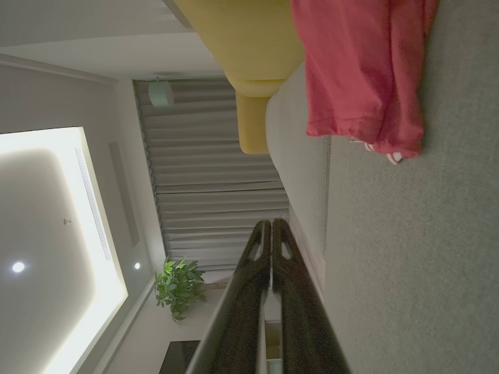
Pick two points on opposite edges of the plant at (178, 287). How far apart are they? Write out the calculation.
True size: about 71.7 cm
Edge pixels: (177, 264), (181, 320)
Apparent size = sqrt((181 - 177)^2 + (320 - 264)^2) = 56 px
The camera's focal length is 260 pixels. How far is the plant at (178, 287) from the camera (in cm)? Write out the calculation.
Distance from the camera = focal length * true size / apparent size = 260 * 71.7 / 56 = 332.9 cm
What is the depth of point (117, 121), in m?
3.27
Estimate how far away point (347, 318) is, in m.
0.32
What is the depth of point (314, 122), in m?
0.28
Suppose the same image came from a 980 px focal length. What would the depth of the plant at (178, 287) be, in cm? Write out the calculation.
Distance from the camera = focal length * true size / apparent size = 980 * 71.7 / 56 = 1254.8 cm
